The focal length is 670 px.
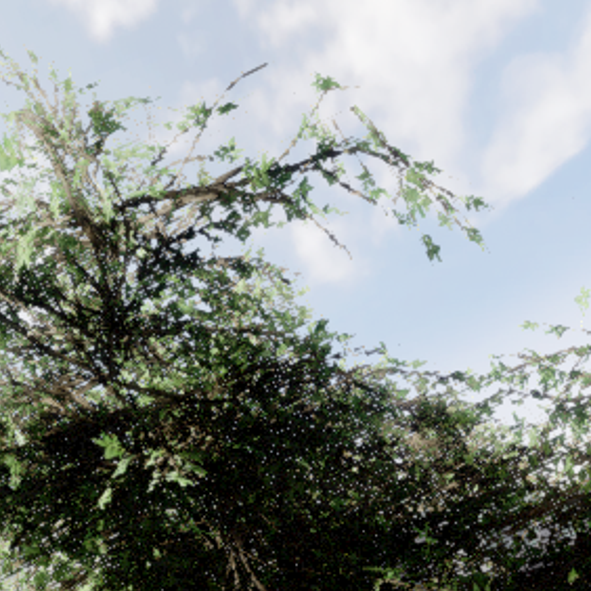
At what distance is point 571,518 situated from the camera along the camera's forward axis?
8.71m

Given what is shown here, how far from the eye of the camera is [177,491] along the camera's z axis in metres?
3.69

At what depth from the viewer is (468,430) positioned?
33.1 ft

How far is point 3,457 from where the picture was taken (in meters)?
3.36

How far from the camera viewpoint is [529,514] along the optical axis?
3296 mm

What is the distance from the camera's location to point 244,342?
131 inches

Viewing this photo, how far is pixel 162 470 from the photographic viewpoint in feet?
11.5

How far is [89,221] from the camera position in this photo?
294cm

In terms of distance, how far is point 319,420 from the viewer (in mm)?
4524
